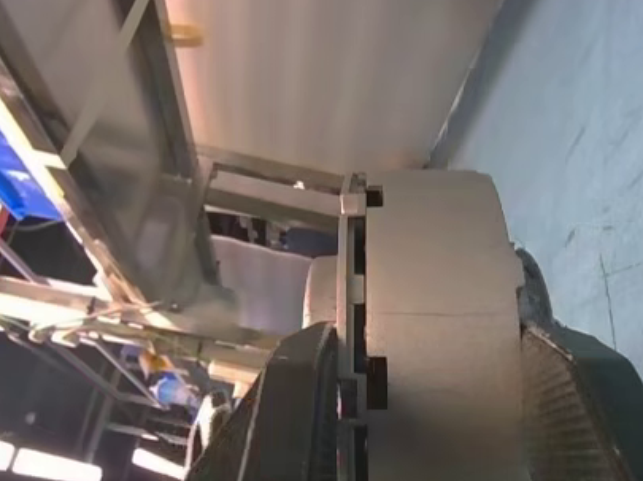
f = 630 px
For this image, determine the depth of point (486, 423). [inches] 3.5
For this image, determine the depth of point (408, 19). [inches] 31.6
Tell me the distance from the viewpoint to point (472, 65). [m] 0.834
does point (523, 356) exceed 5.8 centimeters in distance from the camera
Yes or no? Yes.
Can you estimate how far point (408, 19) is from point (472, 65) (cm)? 10.6
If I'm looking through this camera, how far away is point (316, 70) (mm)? 901
